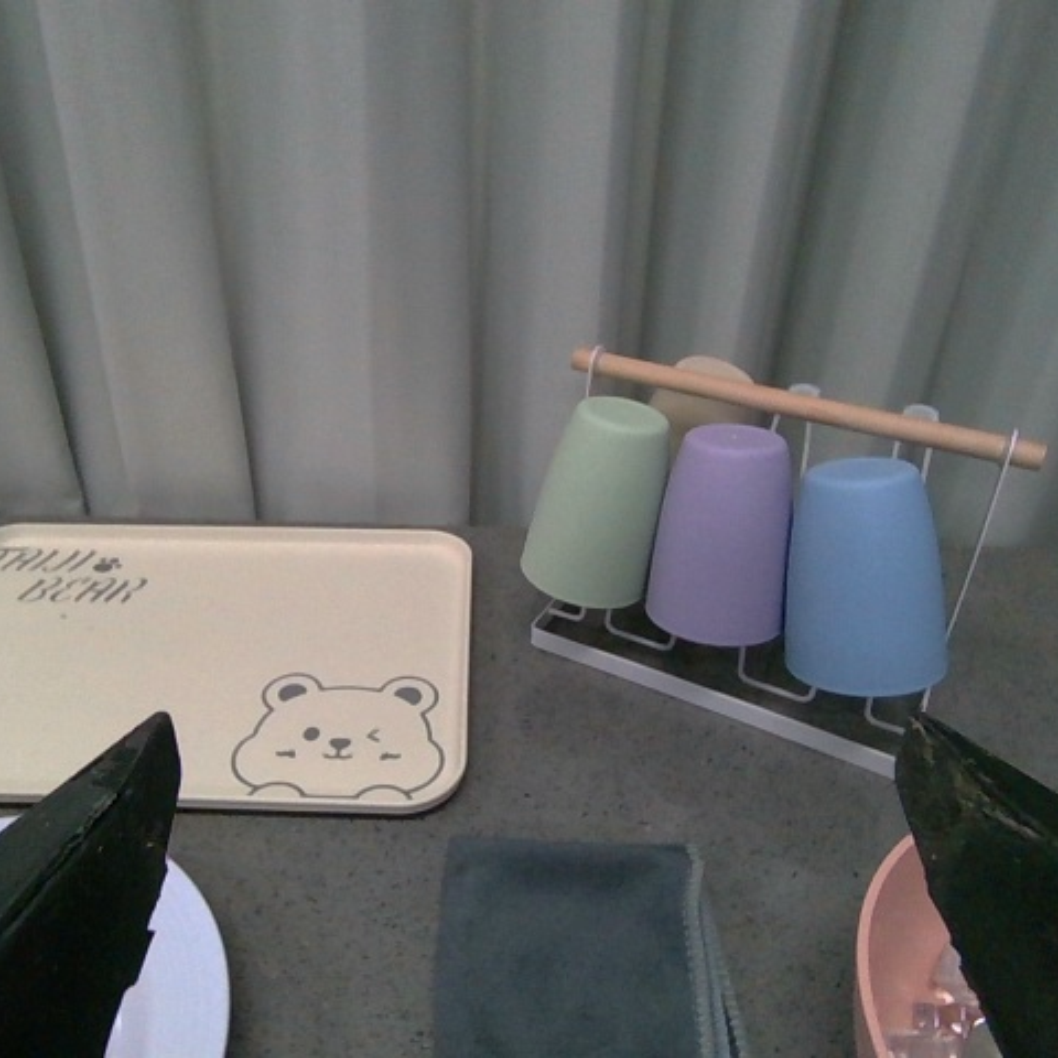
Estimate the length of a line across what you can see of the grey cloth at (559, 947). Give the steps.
Real size ~ 12.2 cm
Opposite edges: (437, 947), (719, 947)
Size in the image = 719 - 437 = 282 px
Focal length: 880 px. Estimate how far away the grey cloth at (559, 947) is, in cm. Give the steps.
Distance from the camera = focal length * real size / size in the image = 880 * 12.2 / 282 = 38.1 cm
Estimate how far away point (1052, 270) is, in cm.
60.8
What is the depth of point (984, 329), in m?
0.658
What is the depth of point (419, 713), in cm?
52.2
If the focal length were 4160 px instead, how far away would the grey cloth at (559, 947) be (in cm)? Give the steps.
Distance from the camera = focal length * real size / size in the image = 4160 * 12.2 / 282 = 180.0 cm
